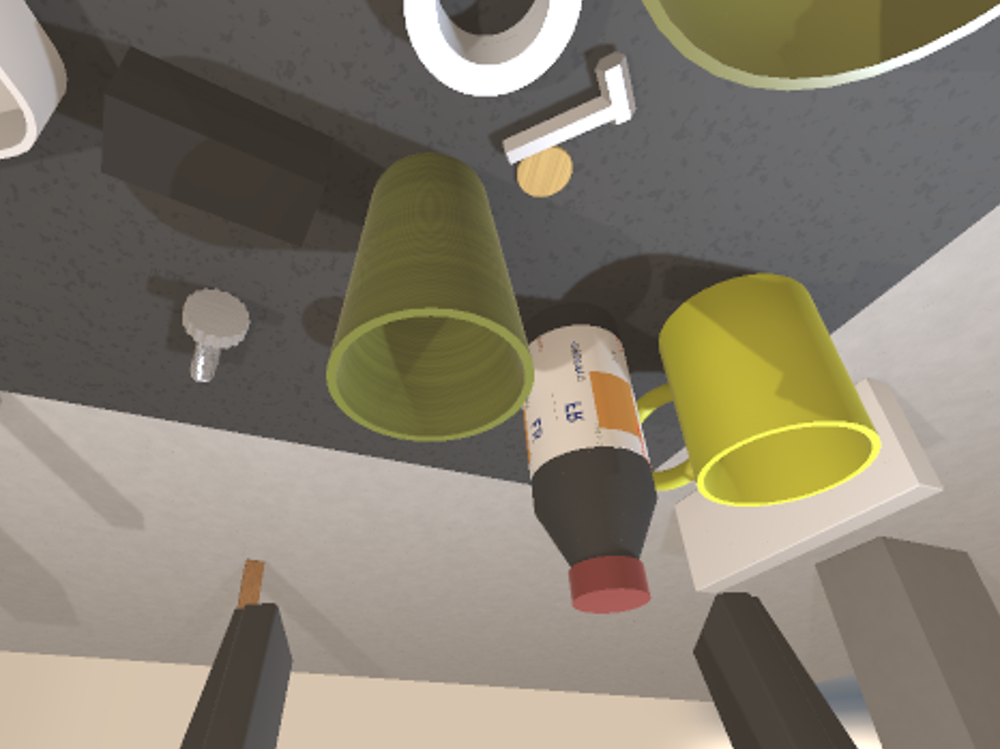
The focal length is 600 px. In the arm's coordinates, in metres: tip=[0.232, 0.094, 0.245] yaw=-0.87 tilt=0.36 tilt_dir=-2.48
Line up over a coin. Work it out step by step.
Coin: at (546, 172)
Going straight down, the gripper lands at: (460, 75)
Gap right in the picture ≈ 0.033 m
Gap up in the picture ≈ -0.035 m
Picture right, in the arm's axes = (cos(yaw), sin(yaw)) = (cos(-0.87), sin(-0.87)) = (0.645, -0.764)
Picture up, in the arm's axes = (-sin(yaw), cos(yaw)) = (0.764, 0.645)
Move = gap right · picture right + gap up · picture up = 0.033 · (0.645, -0.764) + (-0.035) · (0.764, 0.645) = (-0.005, -0.048) m
Goal = tip + move = (0.232, 0.094) + (-0.005, -0.048) = (0.227, 0.046) m
Length of the move = √((-0.005)² + (-0.048)²) = 0.048 m
Already lined up (within 0.02 m)? 0.048 ≥ 0.02, so no
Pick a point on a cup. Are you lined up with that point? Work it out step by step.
Cup: at (430, 273)
Going straight down, the gripper lands at: (460, 75)
Gap right in the picture ≈ -0.010 m
Gap up in the picture ≈ -0.019 m
Picture right, in the arm's axes = (cos(yaw), sin(yaw)) = (cos(-0.87), sin(-0.87)) = (0.645, -0.764)
Picture up, in the arm's axes = (-sin(yaw), cos(yaw)) = (0.764, 0.645)
Move = gap right · picture right + gap up · picture up = -0.010 · (0.645, -0.764) + (-0.019) · (0.764, 0.645) = (-0.021, -0.005) m
Goal = tip + move = (0.232, 0.094) + (-0.021, -0.005) = (0.211, 0.089) m
Length of the move = √((-0.021)² + (-0.005)²) = 0.022 m
Lined up (within 0.02 m)? 0.022 ≥ 0.02, so no
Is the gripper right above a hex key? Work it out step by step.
Hex key: at (584, 114)
Going straight down, the gripper lands at: (460, 75)
Gap right in the picture ≈ 0.043 m
Gap up in the picture ≈ -0.010 m
Picture right, in the arm's axes = (cos(yaw), sin(yaw)) = (cos(-0.87), sin(-0.87)) = (0.645, -0.764)
Picture up, in the arm's axes = (-sin(yaw), cos(yaw)) = (0.764, 0.645)
Move = gap right · picture right + gap up · picture up = 0.043 · (0.645, -0.764) + (-0.010) · (0.764, 0.645) = (0.020, -0.039) m
Goal = tip + move = (0.232, 0.094) + (0.020, -0.039) = (0.252, 0.055) m
Length of the move = √(0.020² + (-0.039)²) = 0.044 m
Lined up (within 0.02 m)? 0.044 ≥ 0.02, so no
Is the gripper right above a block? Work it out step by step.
Block: at (211, 149)
Going straight down, the gripper lands at: (460, 75)
Gap right in the picture ≈ -0.081 m
Gap up in the picture ≈ -0.006 m
Picture right, in the arm's axes = (cos(yaw), sin(yaw)) = (cos(-0.87), sin(-0.87)) = (0.645, -0.764)
Picture up, in the arm's axes = (-sin(yaw), cos(yaw)) = (0.764, 0.645)
Move = gap right · picture right + gap up · picture up = -0.081 · (0.645, -0.764) + (-0.006) · (0.764, 0.645) = (-0.057, 0.058) m
Goal = tip + move = (0.232, 0.094) + (-0.057, 0.058) = (0.175, 0.152) m
Length of the move = √((-0.057)² + 0.058²) = 0.081 m
Lined up (within 0.02 m)? 0.081 ≥ 0.02, so no
